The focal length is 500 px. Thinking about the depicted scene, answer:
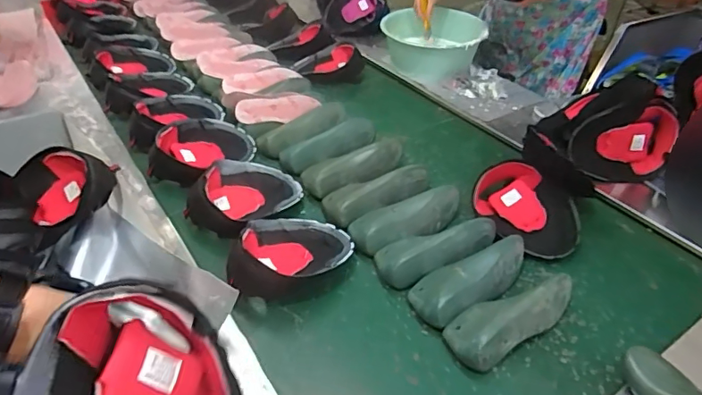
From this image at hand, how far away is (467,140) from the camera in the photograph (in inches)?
51.10

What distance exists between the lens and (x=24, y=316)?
0.39m

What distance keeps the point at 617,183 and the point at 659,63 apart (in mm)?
469

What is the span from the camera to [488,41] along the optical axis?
1578 mm

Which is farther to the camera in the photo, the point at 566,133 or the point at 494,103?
the point at 494,103

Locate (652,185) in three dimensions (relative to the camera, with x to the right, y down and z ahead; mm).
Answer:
(682, -27, 1125)

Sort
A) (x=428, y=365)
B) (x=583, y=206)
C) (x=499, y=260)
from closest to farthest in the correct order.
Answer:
1. (x=428, y=365)
2. (x=499, y=260)
3. (x=583, y=206)

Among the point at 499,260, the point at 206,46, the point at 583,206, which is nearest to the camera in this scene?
the point at 499,260

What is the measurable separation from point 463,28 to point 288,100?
2.297ft

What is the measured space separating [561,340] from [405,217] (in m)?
0.34

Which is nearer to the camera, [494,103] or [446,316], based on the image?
[446,316]

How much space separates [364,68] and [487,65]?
417mm

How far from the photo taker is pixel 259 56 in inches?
58.69

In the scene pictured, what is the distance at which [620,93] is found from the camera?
108.4 centimetres

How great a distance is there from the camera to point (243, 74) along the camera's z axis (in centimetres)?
139.0

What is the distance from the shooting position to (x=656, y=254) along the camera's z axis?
0.95m

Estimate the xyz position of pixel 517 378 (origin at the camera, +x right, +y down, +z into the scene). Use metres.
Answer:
(0.251, 0.273, 0.749)

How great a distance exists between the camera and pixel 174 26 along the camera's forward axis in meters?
1.69

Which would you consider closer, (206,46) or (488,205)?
(488,205)

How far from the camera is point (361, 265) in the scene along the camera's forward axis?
0.94 meters

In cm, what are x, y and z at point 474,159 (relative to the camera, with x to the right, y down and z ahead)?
(30.3, -9.3, 121.9)

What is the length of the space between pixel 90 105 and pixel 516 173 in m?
1.13

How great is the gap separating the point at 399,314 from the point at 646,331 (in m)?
0.41
